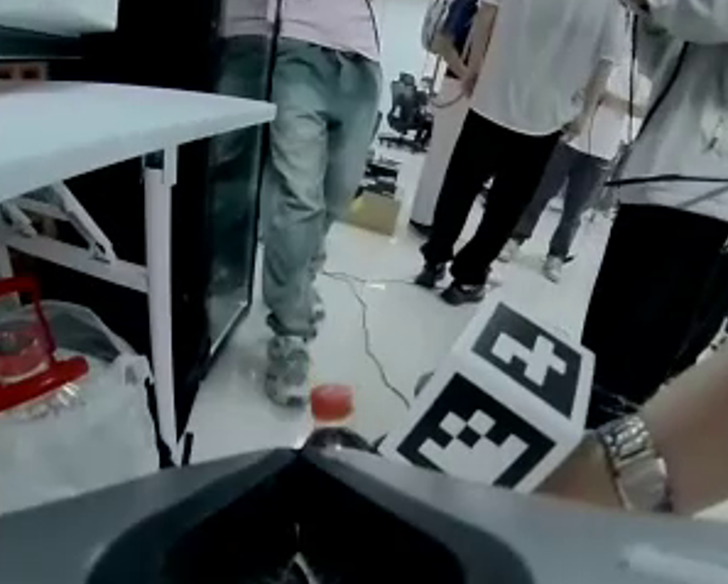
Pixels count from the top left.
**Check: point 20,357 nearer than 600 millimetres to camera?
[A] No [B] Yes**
B

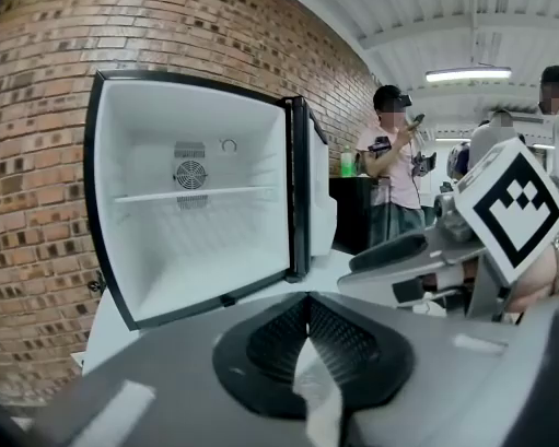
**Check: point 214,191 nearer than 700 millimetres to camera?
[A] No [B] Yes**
B

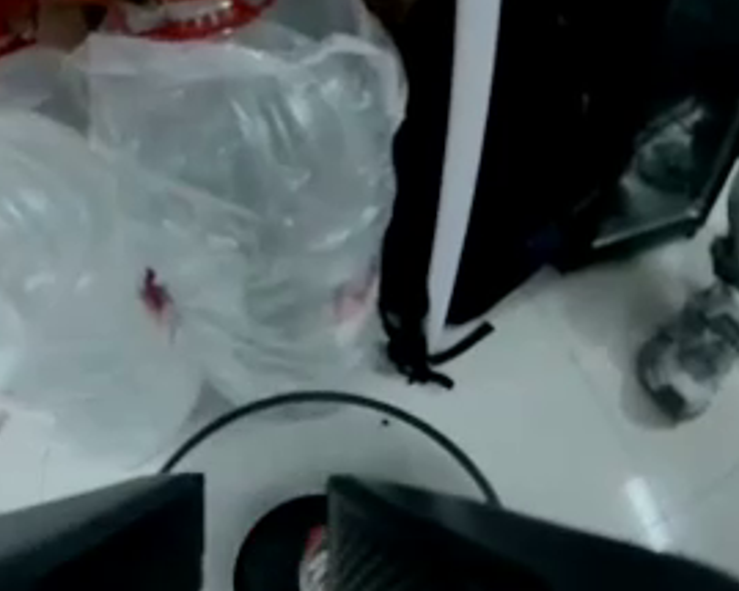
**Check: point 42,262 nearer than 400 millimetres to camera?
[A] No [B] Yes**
B

